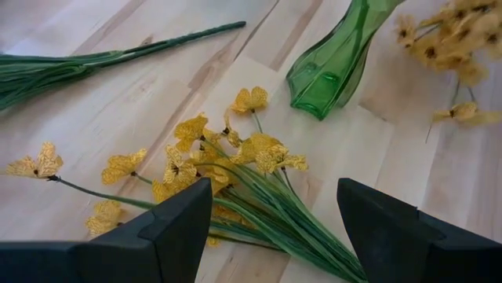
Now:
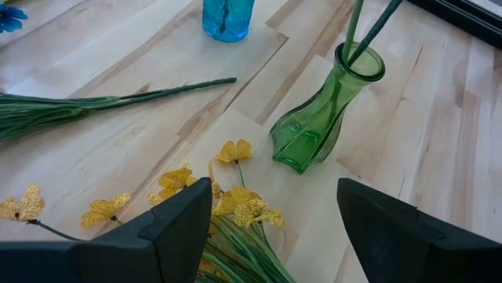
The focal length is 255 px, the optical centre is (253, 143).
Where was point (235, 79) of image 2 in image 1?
[244, 23]
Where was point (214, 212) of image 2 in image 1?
[235, 161]
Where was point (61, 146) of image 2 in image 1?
[71, 106]
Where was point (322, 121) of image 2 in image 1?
[344, 58]
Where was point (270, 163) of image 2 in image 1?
[288, 110]
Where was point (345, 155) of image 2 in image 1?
[368, 97]
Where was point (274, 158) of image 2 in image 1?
[292, 104]
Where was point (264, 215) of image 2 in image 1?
[288, 160]
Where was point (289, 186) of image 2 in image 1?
[309, 133]
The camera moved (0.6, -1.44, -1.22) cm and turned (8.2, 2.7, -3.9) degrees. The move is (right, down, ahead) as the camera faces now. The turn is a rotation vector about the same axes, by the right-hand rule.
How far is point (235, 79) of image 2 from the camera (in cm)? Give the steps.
Match in image 1: (244, 23)
Lens distortion: small
Corrected for the turn = (244, 23) rotated by (-8.2, -2.7, 3.9) degrees = (239, 64)
Shift in y = 64 - 79 = -15 px
Pixels from centre = 64 - 143 = -79 px
Depth = (focal length * move down - pixels from centre * move ahead) / shift = (255 * (-1.44) - (-79) * (-1.22)) / (-15) = (-367.2 - 96.38) / (-15) = -463.58 / (-15) = 30.9 cm
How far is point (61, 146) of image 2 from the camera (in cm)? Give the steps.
Match in image 1: (71, 106)
Lens distortion: small
Corrected for the turn = (71, 106) rotated by (-8.2, -2.7, 3.9) degrees = (57, 129)
Shift in y = 129 - 146 = -17 px
Pixels from centre = 129 - 143 = -14 px
Depth = (focal length * move down - pixels from centre * move ahead) / shift = (255 * (-1.44) - (-14) * (-1.22)) / (-17) = (-367.2 - 17.08) / (-17) = -384.28 / (-17) = 22.6 cm
